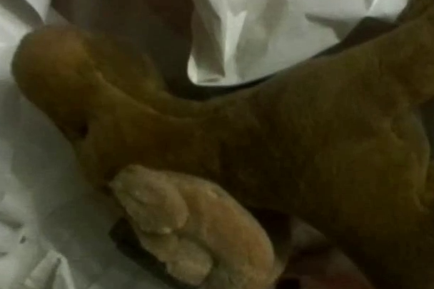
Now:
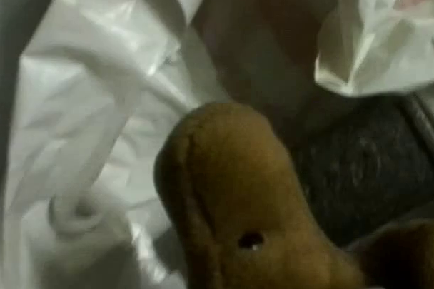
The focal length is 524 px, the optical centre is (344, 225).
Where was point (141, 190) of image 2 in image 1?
hidden
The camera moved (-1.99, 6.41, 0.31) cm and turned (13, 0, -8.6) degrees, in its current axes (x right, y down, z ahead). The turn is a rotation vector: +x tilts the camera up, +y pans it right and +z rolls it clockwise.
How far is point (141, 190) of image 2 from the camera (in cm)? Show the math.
Match in image 1: hidden, so can't triangulate
Depth ≈ 26.8 cm
